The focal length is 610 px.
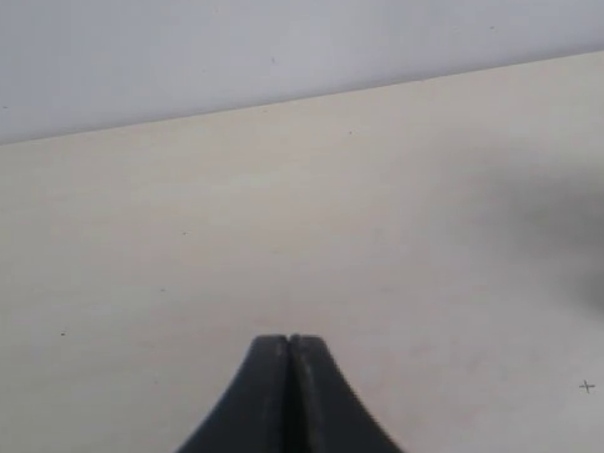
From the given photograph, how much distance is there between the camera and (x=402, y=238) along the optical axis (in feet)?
1.56

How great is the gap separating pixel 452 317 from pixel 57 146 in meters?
0.40

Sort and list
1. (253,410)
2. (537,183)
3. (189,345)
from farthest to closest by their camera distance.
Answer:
1. (537,183)
2. (189,345)
3. (253,410)

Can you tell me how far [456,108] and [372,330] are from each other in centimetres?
30.8

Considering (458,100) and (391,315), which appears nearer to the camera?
(391,315)

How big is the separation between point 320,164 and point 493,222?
6.21 inches

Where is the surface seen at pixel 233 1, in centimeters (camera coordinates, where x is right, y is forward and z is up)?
(-6.4, 56.9, 21.0)

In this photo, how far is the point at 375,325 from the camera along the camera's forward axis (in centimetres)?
41.1

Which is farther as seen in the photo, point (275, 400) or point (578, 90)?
point (578, 90)

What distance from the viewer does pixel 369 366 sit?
1.267ft

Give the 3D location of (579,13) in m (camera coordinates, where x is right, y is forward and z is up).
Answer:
(0.310, 0.696, 0.239)

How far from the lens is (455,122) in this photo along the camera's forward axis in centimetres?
60.7

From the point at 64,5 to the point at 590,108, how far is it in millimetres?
509

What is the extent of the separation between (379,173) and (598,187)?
182 mm

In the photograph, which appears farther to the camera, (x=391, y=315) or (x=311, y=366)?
(x=391, y=315)

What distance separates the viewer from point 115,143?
58.5 cm

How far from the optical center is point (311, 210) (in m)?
0.50

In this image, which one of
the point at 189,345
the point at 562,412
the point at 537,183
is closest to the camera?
the point at 562,412

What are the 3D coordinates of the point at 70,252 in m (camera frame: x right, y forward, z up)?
(-0.178, 0.468, -0.020)

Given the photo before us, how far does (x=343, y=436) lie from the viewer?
81 millimetres

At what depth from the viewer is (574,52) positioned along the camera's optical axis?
2.395ft

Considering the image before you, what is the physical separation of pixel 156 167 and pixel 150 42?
0.394 ft

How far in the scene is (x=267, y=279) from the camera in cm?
44.4
